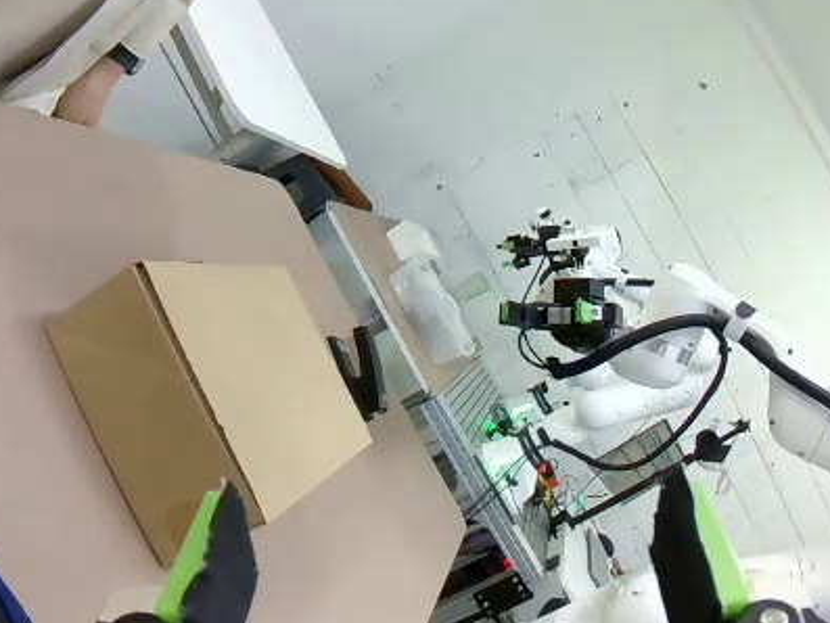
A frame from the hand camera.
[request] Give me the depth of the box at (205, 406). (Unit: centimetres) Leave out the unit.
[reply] 44.3
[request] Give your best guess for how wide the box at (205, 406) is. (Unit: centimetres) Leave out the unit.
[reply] 18.0
